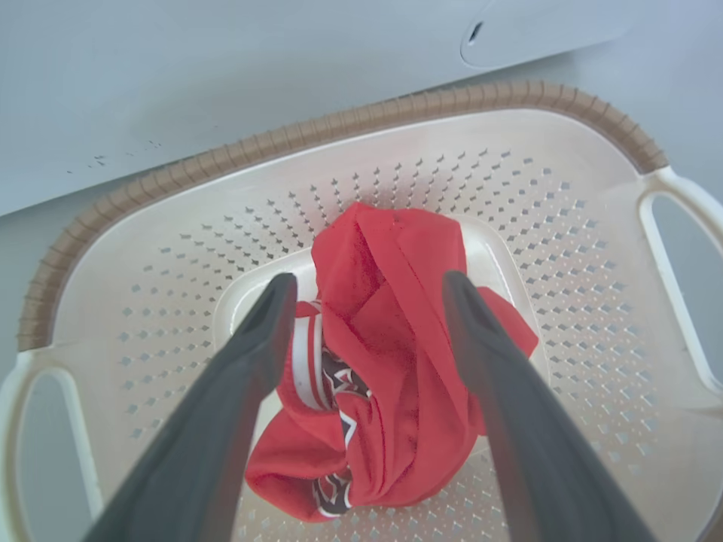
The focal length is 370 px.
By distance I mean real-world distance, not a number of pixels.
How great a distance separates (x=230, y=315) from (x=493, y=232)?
217mm

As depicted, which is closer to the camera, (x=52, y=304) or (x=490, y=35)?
(x=52, y=304)

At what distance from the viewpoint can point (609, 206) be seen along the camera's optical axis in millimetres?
208

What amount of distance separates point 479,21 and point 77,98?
0.783ft

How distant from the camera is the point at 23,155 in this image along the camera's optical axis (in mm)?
246

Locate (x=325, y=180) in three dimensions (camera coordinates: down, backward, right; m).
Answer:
(-0.051, -0.211, -0.020)

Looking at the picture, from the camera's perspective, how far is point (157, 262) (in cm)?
20.4

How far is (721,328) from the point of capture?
11.80 inches

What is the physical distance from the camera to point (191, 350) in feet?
0.80

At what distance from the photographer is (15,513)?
0.12 metres

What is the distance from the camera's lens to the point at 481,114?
0.18 metres

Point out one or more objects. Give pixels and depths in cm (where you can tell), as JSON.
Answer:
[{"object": "basket", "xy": [425, 102], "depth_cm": 16.9}, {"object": "clothes", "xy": [380, 339]}]

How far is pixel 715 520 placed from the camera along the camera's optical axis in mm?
155

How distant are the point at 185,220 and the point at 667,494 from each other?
285mm

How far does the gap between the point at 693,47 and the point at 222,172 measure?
0.44m

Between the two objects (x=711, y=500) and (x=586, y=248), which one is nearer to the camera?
(x=711, y=500)

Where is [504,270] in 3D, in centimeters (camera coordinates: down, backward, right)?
(0.0, -31.0, 12.1)
